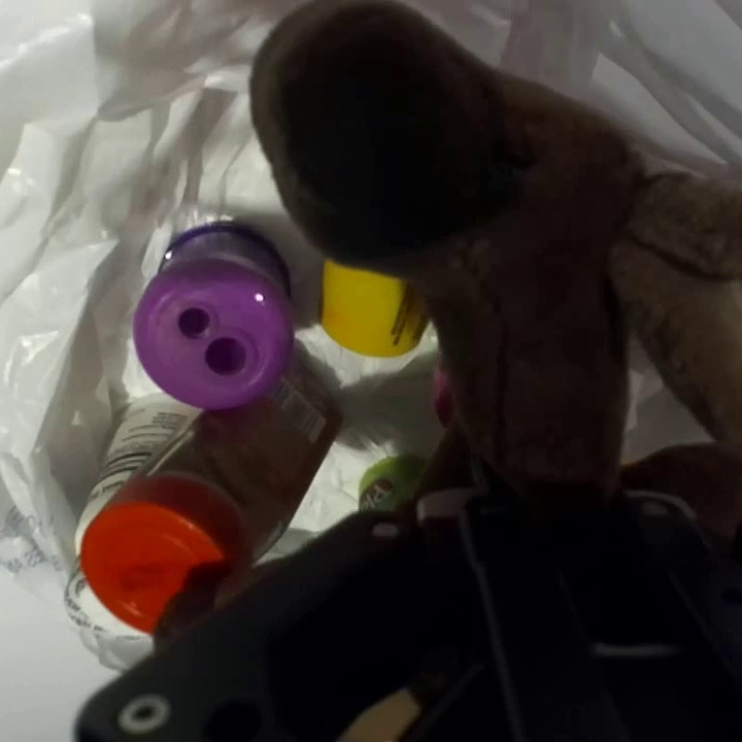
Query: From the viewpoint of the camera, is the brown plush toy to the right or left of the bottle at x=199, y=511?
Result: Right.
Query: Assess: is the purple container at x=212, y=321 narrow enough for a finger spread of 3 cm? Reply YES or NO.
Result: NO.
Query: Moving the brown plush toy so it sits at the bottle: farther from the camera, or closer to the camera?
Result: Farther.
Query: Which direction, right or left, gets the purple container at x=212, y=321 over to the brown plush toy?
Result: Right.
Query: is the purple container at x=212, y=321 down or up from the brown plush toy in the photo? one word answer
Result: Down.
